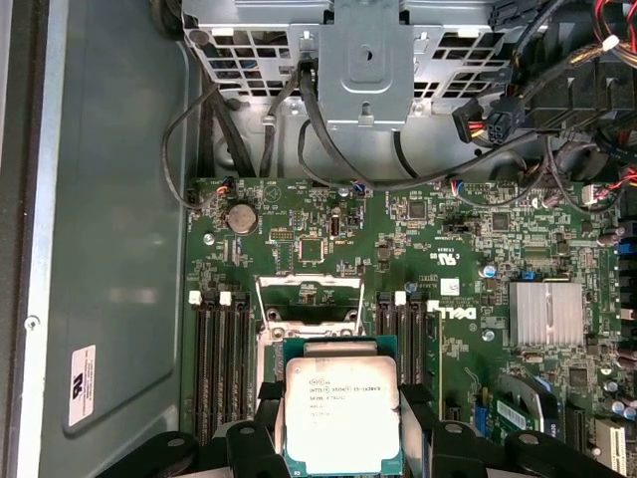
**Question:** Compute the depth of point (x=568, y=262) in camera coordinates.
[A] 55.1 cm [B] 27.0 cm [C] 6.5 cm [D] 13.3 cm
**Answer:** B

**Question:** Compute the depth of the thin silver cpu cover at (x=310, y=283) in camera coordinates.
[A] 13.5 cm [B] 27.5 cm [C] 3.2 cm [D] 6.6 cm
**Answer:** B

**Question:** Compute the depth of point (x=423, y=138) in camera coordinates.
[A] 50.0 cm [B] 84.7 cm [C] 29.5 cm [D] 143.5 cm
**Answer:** C

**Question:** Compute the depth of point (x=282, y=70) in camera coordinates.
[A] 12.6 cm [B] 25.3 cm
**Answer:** B

